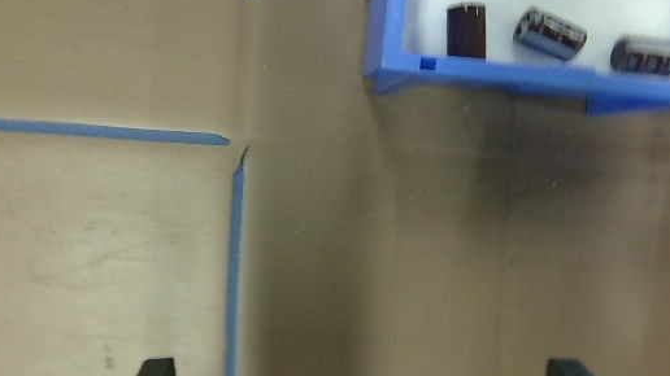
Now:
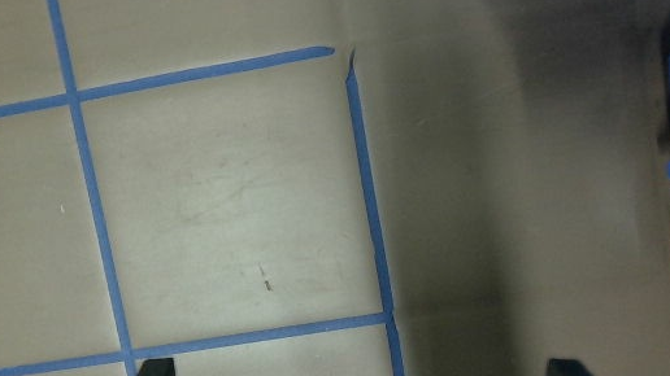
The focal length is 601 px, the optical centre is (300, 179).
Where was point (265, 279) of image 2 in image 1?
[107, 355]
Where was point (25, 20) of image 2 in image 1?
out of view
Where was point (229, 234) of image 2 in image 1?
[79, 301]
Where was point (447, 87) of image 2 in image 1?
[329, 203]
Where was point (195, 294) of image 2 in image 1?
[28, 357]
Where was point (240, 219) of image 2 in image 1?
[95, 289]
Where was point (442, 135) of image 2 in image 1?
[315, 248]
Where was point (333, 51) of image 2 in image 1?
[227, 142]
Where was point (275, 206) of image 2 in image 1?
[135, 283]
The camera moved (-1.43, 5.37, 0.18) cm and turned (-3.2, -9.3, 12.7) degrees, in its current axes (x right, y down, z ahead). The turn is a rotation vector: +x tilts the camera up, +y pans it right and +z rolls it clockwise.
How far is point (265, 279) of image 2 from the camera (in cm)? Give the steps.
In image 1: (107, 355)
Lens distortion: small
With the camera's turn undone = (107, 355) rotated by (3.2, 9.3, -12.7) degrees = (249, 340)
Parallax in y = 340 - 279 = 61 px
Pixels from centre = 340 - 179 = 161 px
Depth = (focal length * move down - pixels from centre * move ahead) / parallax = (601 * 5.37 - 161 * 0.18) / 61 = (3227.37 - 28.98) / 61 = 3198.39 / 61 = 52.4 cm
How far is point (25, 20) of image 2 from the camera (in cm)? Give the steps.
In image 1: out of view, so can't triangulate
Depth ≈ 51.6 cm
